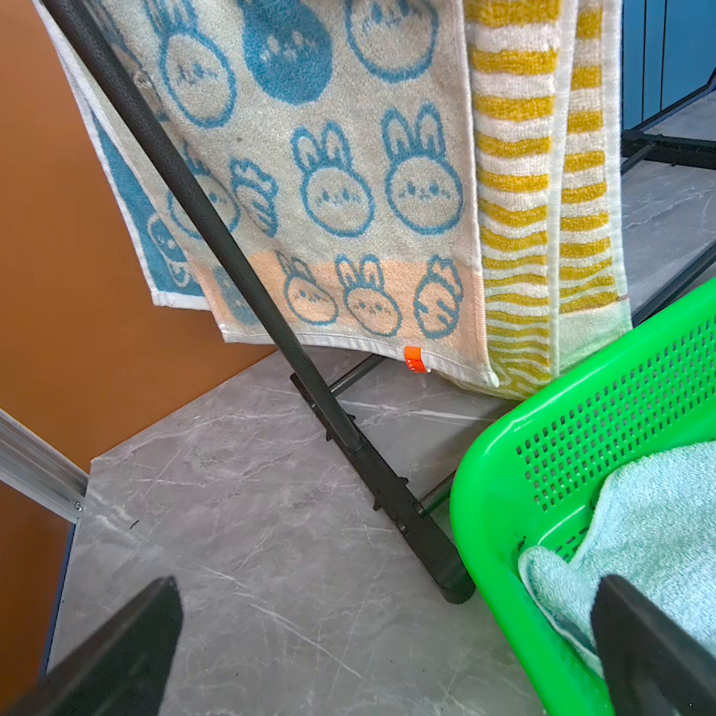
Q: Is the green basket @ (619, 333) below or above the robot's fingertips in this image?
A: above
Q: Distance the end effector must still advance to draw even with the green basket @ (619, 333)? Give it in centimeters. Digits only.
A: 20.1
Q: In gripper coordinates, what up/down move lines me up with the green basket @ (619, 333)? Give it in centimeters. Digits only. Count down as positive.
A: 2.9
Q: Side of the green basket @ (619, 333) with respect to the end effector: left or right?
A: right
